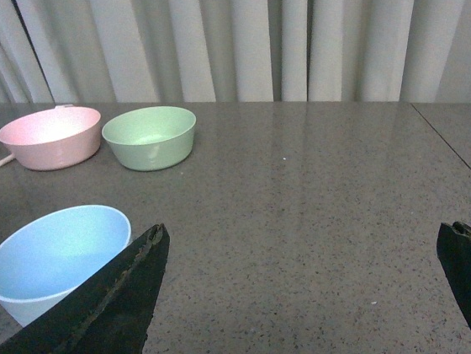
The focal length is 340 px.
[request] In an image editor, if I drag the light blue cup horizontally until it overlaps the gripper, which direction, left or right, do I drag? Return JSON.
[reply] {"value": "right"}
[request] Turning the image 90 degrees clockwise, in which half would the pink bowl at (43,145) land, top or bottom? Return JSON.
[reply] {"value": "top"}
